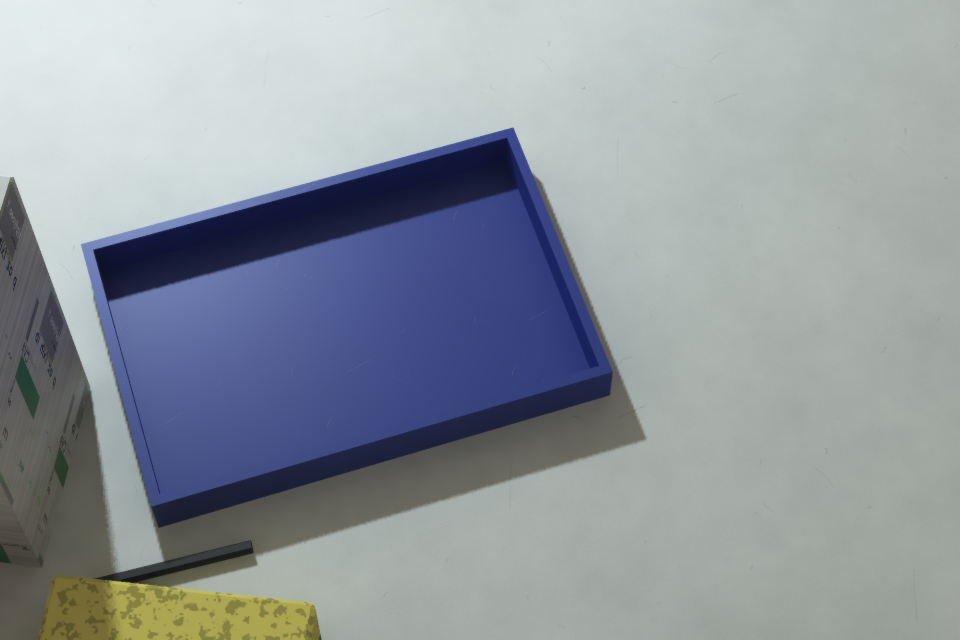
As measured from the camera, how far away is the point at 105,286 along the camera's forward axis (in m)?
0.913

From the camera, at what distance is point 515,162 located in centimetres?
92.7

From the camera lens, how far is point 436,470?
2.859 ft

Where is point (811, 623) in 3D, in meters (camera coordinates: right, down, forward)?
(0.138, 0.126, 0.837)

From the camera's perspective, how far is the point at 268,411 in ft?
2.894

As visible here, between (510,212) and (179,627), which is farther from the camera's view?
(510,212)

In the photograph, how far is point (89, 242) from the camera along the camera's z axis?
0.903 metres

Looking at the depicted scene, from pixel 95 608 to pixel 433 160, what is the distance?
0.859 ft

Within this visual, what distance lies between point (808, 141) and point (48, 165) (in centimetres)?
36.0

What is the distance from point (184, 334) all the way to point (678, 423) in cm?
22.3

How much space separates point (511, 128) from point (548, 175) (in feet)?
0.100

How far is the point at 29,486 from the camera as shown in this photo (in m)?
0.815

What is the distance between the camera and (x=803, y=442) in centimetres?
87.8

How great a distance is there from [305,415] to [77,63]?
0.227m

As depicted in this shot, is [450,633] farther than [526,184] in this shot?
No

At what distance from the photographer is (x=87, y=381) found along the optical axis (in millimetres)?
884

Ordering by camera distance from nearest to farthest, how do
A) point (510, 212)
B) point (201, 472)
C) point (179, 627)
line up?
point (179, 627) < point (201, 472) < point (510, 212)

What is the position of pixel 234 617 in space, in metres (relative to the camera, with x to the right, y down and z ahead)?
(-0.098, 0.118, 0.800)

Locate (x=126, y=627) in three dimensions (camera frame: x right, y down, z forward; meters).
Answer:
(-0.140, 0.122, 0.798)

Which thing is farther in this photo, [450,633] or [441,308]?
[441,308]

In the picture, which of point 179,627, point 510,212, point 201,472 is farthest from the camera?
point 510,212

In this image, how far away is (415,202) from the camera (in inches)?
36.84

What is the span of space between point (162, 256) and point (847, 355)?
31.3 cm
